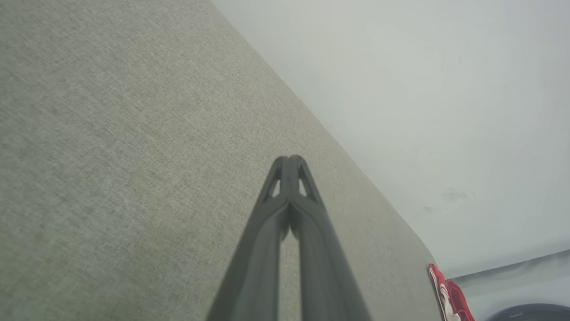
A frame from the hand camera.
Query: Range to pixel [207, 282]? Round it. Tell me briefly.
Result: About 7 inches from the camera.
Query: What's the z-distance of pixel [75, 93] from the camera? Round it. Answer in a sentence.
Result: It's 6 inches away.
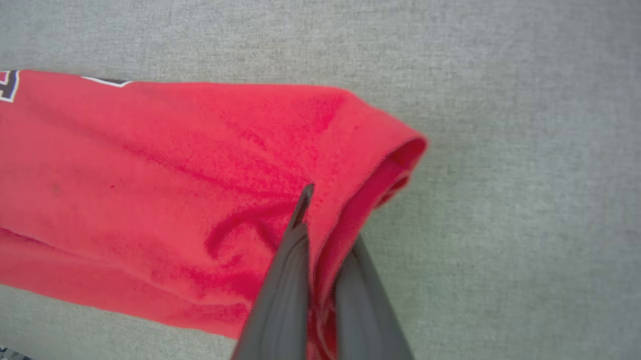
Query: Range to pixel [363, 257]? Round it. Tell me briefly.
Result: About 3 inches from the camera.
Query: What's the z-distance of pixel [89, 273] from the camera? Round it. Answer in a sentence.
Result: It's 6 inches away.
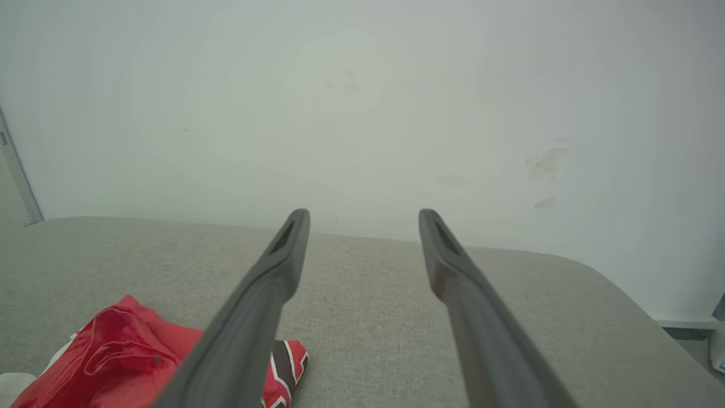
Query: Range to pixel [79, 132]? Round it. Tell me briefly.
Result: About 28 inches from the camera.
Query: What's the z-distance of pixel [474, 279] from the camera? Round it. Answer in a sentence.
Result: It's 3 inches away.
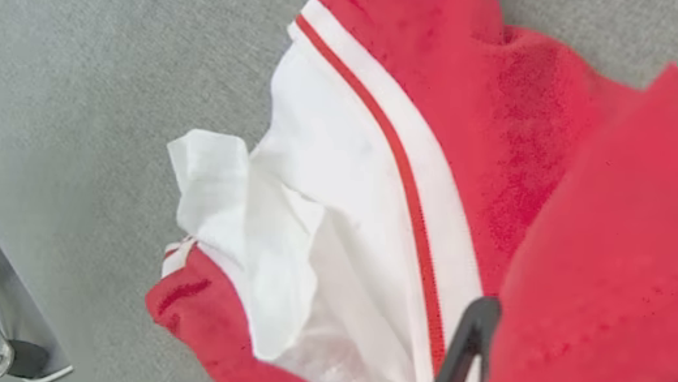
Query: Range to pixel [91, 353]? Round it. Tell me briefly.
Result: About 13 inches from the camera.
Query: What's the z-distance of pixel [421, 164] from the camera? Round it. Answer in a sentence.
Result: It's 8 inches away.
